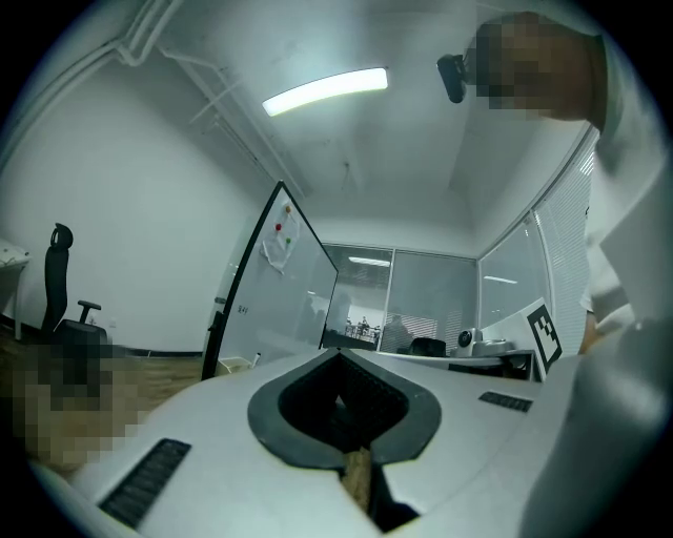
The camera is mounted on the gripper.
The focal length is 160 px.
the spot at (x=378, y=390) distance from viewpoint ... 65 mm
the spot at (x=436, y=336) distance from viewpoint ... 1770 mm
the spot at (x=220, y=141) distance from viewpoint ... 1653 mm
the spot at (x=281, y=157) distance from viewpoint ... 2497 mm
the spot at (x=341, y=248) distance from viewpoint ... 2562 mm
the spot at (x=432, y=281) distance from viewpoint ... 2000 mm
